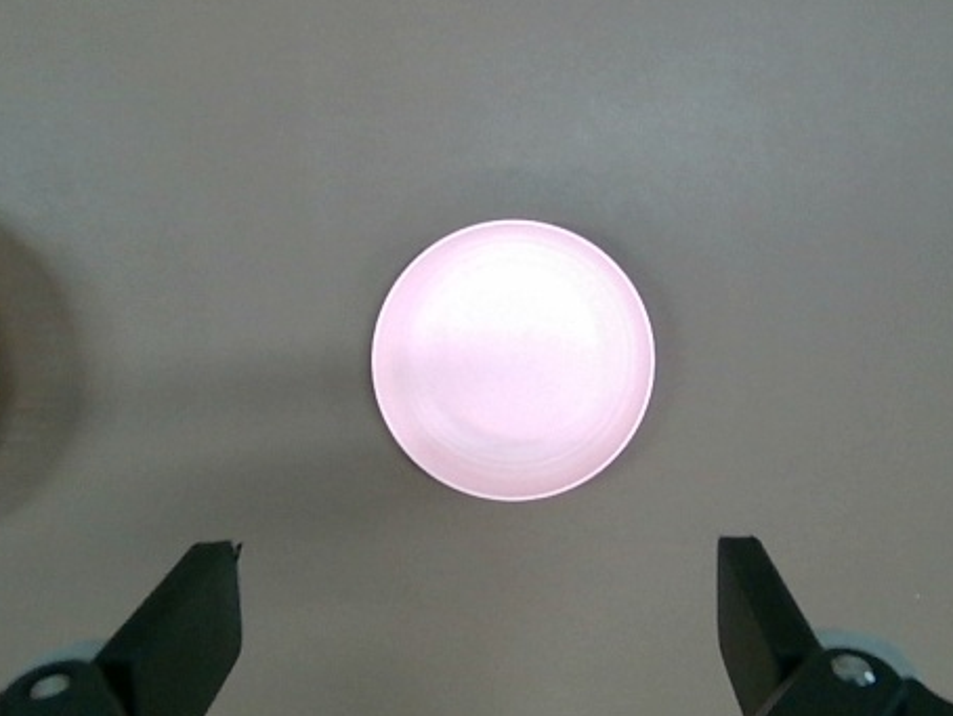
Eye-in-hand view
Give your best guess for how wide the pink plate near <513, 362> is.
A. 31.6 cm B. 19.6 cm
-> B. 19.6 cm
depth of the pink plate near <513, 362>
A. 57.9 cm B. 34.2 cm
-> A. 57.9 cm
